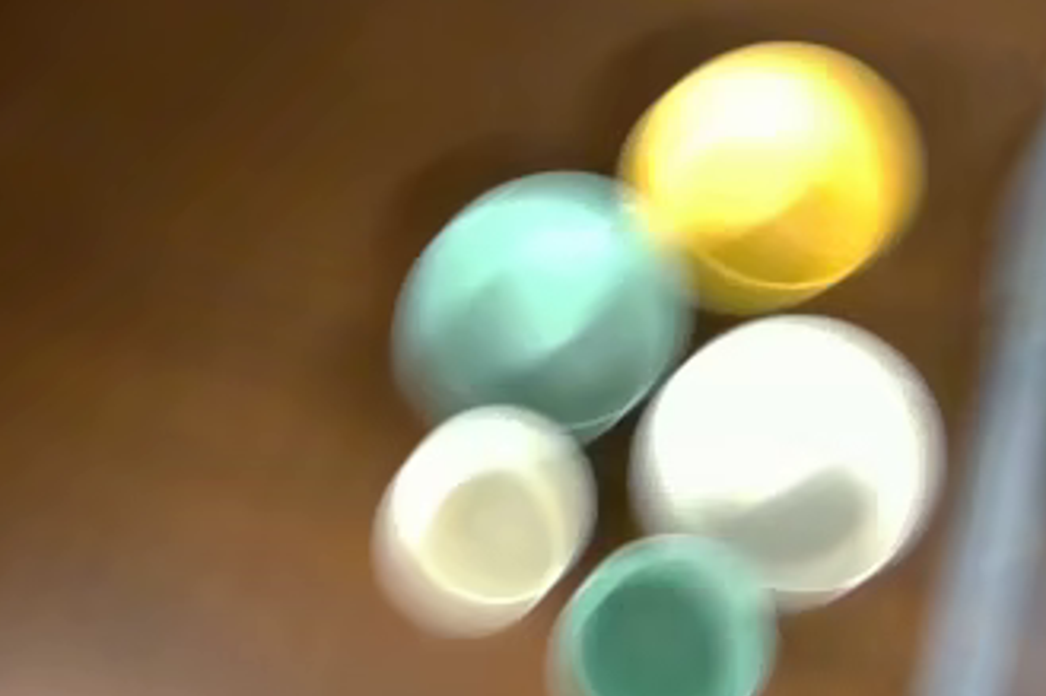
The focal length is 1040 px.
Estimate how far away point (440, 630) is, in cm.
48.2
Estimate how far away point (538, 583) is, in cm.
40.6
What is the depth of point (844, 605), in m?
0.473
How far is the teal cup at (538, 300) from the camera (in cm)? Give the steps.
True span ≈ 12.8 cm
Edges: (404, 284), (688, 319)
Span in the image = √((688 - 404)² + (319 - 284)²) = 286 px
Depth = focal length × true span / span in the image = 1040 × 12.8 / 286 = 46.5 cm
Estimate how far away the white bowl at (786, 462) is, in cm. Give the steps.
True span ≈ 12.4 cm
Edges: (673, 381), (923, 527)
Span in the image = √((923 - 673)² + (527 - 381)²) = 290 px
Depth = focal length × true span / span in the image = 1040 × 12.4 / 290 = 44.5 cm
